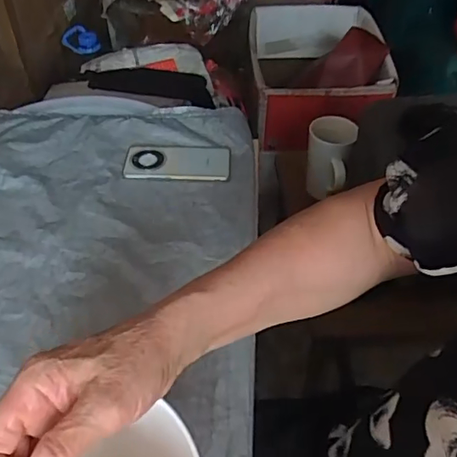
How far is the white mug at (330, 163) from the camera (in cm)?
93.1
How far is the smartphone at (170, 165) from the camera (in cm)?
78.9
